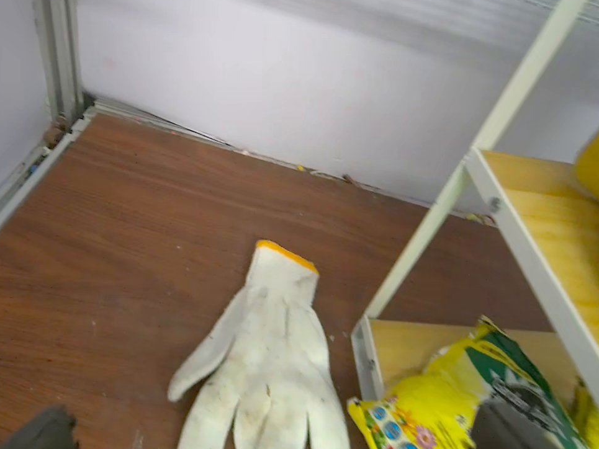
(1) How far ahead along the tool axis is the soiled white cotton work glove at (265, 389) from the TCP? Round it. Answer in a sentence.
Solution: Along where the gripper points, the separation between its tips and the soiled white cotton work glove at (265, 389) is 15 cm.
